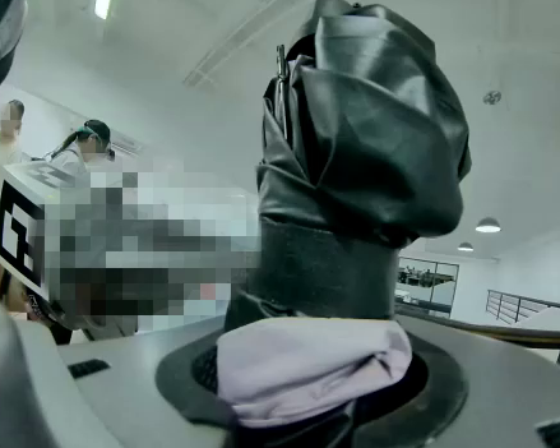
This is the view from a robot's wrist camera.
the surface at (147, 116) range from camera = 283 cm
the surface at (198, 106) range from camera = 307 cm
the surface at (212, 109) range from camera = 319 cm
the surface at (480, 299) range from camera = 355 cm
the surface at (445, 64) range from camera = 128 cm
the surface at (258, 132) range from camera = 374 cm
